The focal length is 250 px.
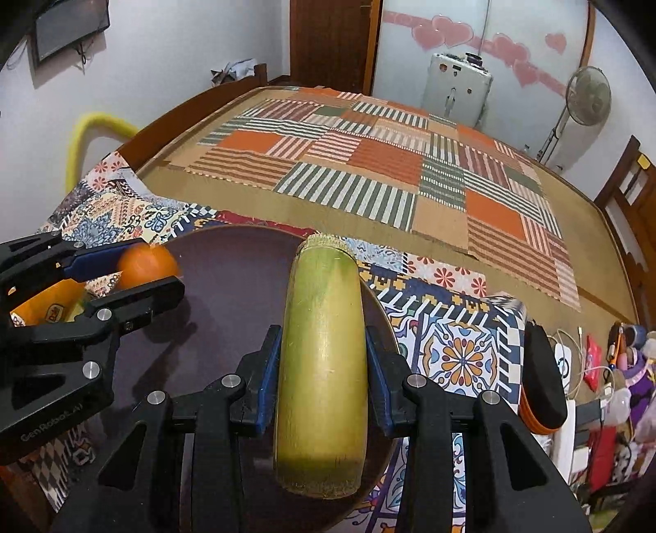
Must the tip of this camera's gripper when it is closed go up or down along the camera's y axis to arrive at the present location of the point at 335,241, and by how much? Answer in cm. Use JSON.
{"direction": "up", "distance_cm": 5.1}

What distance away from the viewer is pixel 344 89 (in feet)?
6.59

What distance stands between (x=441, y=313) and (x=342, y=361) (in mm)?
104

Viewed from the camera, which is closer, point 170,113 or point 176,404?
point 176,404

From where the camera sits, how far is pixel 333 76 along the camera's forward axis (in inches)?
75.62

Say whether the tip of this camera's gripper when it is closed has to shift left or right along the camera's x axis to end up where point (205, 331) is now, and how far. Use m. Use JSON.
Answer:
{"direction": "left", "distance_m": 0.070}

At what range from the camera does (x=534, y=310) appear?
366 millimetres

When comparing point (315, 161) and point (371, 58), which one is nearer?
point (315, 161)

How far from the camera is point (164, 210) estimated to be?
0.22 m

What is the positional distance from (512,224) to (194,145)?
92.1 cm

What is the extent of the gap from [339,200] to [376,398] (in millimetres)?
458

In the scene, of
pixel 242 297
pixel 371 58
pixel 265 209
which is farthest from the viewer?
pixel 371 58

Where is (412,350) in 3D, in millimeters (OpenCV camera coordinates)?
(57, 49, 146)

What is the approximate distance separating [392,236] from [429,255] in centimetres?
7.6

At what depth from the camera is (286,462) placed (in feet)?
0.23

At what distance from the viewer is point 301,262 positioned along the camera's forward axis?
0.12 metres

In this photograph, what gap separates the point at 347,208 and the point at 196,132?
0.64 metres

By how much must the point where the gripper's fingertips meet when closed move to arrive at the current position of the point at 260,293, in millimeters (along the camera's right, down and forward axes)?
(-37, -24, 21)

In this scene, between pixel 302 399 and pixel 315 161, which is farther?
pixel 315 161

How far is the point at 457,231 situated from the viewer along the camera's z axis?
0.46 metres

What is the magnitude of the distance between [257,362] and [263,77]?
133.1 centimetres

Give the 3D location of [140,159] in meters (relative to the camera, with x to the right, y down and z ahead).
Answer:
(-0.540, -0.339, 0.565)

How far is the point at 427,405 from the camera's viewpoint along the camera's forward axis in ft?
0.21

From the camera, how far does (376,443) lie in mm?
95

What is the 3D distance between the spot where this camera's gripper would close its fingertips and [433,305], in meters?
0.09

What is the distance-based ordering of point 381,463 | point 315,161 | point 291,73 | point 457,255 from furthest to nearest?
1. point 291,73
2. point 315,161
3. point 457,255
4. point 381,463

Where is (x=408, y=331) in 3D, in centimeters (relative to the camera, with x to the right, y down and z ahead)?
(5.7, 3.8, 15.3)
